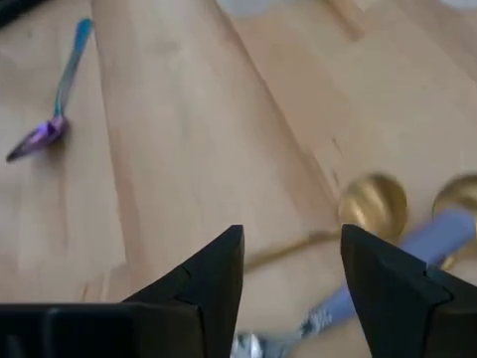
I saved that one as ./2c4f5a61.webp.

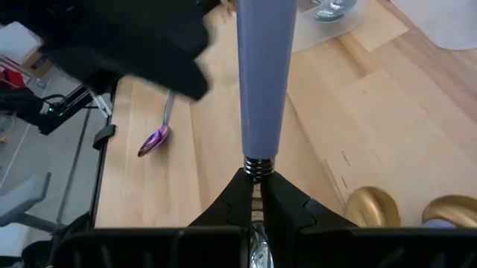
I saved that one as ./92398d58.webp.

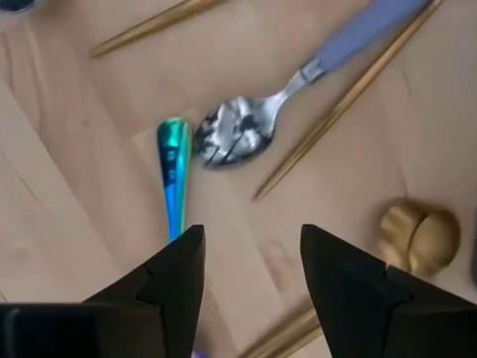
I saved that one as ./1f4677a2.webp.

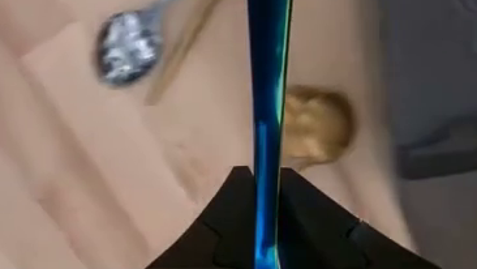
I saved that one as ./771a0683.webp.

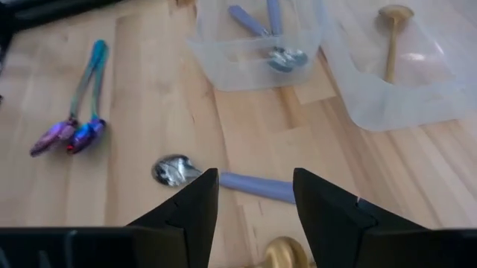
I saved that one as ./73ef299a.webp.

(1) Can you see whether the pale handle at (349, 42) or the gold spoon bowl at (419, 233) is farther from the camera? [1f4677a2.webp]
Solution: Ranking the pale handle at (349, 42) and the gold spoon bowl at (419, 233) by depth, the farther comes out as the gold spoon bowl.
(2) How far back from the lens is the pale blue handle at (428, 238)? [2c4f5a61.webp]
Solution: The pale blue handle at (428, 238) has a depth from the camera of 153 mm.
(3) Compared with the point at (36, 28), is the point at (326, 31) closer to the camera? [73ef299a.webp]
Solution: yep
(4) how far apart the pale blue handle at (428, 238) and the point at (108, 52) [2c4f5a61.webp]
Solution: The pale blue handle at (428, 238) and the point at (108, 52) are 342 mm apart.
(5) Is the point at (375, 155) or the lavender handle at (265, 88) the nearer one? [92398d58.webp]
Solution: Measured from the camera, the closer of the point at (375, 155) and the lavender handle at (265, 88) is the lavender handle at (265, 88).
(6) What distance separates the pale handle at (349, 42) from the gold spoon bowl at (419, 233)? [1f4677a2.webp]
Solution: A straight line from the pale handle at (349, 42) to the gold spoon bowl at (419, 233) would be 111 mm long.
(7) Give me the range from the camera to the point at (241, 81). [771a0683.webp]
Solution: The point at (241, 81) appears at a camera distance of 245 mm.
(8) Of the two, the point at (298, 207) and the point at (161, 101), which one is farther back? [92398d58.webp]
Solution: Given the point at (298, 207) and the point at (161, 101), the farther one from the lens is the point at (161, 101).
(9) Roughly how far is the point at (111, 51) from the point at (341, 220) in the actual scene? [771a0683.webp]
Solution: A straight line from the point at (111, 51) to the point at (341, 220) would be 199 mm long.
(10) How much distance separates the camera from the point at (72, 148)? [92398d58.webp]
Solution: The estimated depth of the point at (72, 148) from the camera is 2174 mm.
